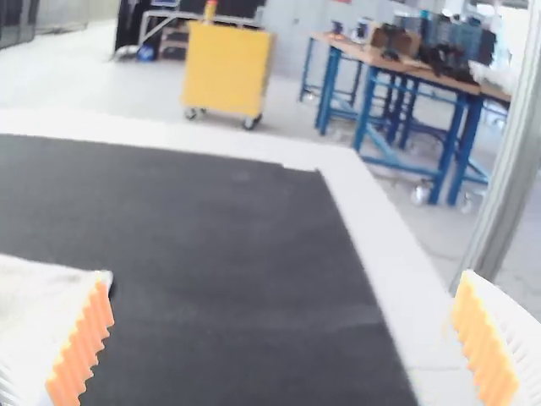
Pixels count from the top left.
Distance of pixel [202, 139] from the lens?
104.3cm
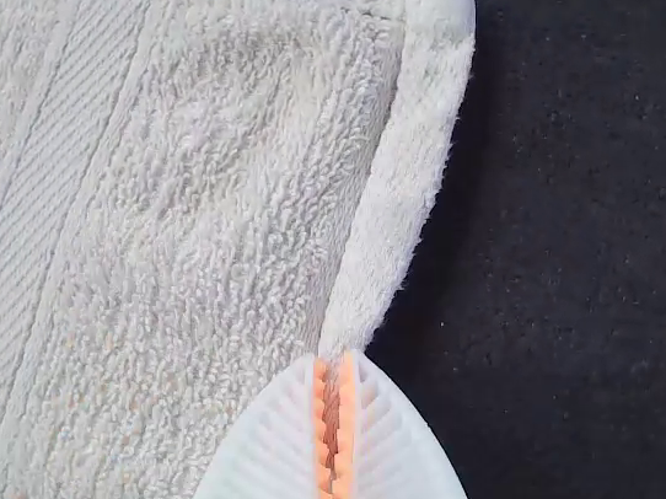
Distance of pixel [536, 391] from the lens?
12.5cm
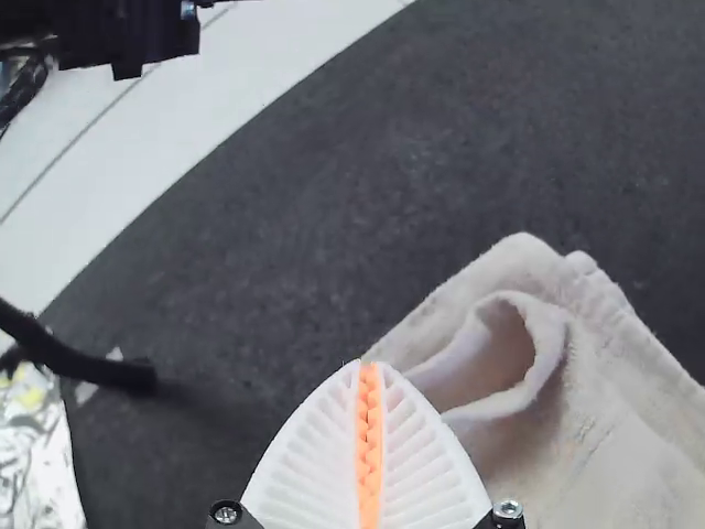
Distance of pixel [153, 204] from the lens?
41.3cm
